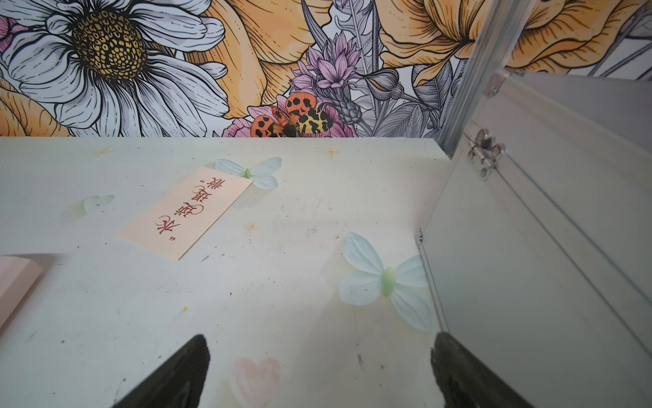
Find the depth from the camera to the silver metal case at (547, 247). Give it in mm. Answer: 105
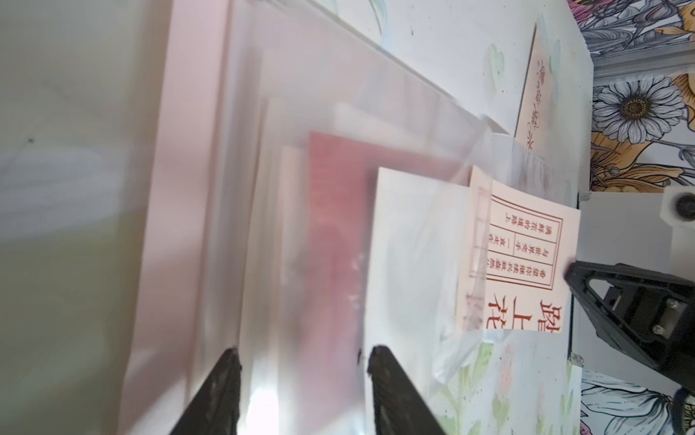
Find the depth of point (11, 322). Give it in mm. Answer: 66
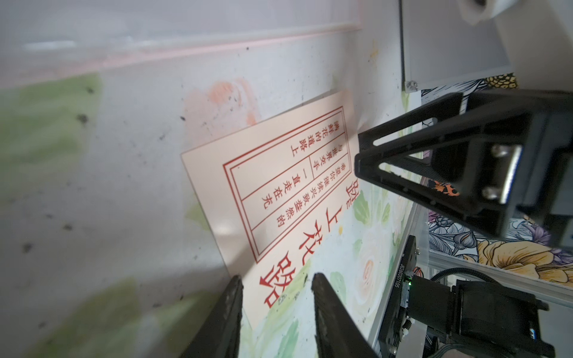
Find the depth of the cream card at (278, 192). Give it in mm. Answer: 115
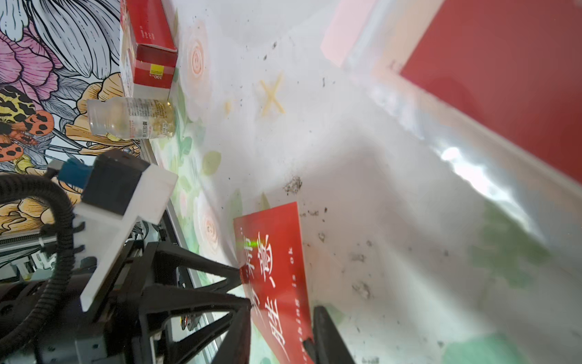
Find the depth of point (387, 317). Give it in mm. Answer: 116
